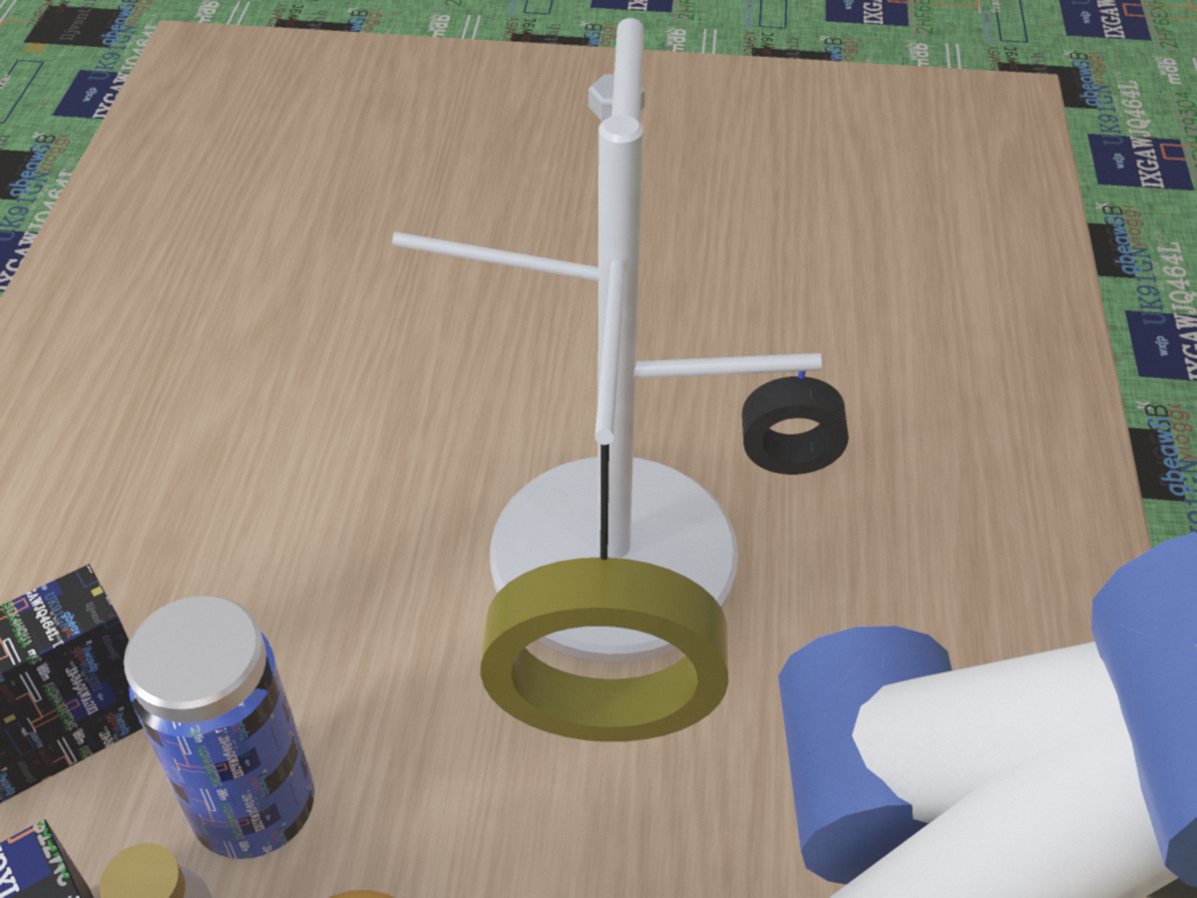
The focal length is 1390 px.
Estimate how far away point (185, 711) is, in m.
0.56
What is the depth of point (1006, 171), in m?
1.01
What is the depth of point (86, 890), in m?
0.62
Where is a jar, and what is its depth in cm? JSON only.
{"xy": [220, 724], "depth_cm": 57.1}
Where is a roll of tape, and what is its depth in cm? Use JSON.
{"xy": [613, 605], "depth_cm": 53.1}
